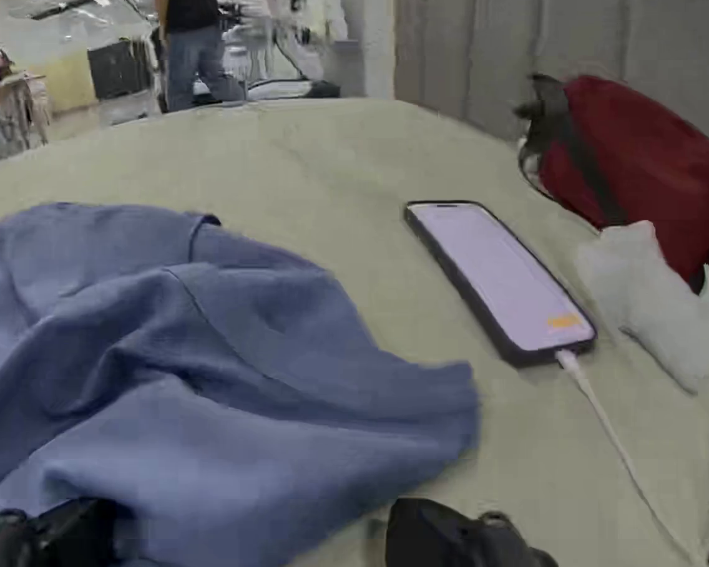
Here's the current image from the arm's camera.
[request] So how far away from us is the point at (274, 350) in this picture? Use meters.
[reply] 0.137 meters
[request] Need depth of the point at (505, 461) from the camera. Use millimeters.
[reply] 127 millimeters
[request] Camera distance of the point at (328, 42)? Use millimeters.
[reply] 2779 millimeters
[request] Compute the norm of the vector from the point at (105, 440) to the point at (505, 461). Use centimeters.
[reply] 15.0 centimeters
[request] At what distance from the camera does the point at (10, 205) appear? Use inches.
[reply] 11.3 inches
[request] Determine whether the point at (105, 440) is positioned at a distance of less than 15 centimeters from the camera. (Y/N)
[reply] Y
